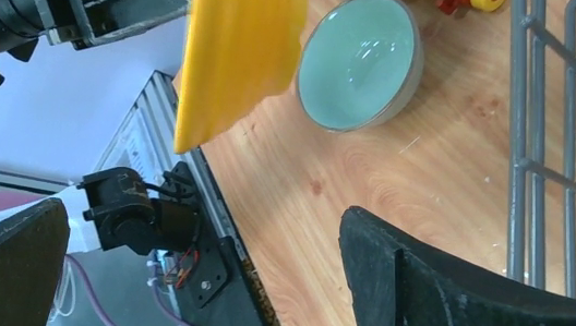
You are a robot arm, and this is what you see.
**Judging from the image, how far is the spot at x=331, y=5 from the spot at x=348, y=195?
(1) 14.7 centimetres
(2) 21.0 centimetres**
2

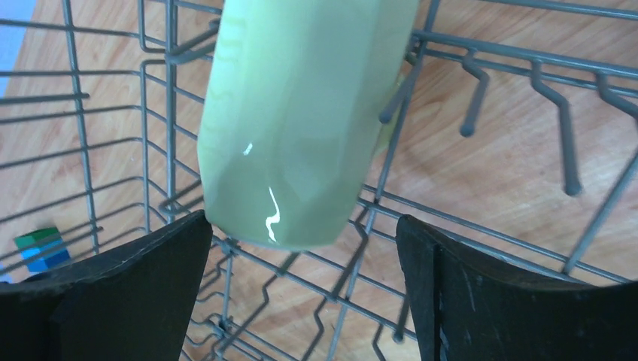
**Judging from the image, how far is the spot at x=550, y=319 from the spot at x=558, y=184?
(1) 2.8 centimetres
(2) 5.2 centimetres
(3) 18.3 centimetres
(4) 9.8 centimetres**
3

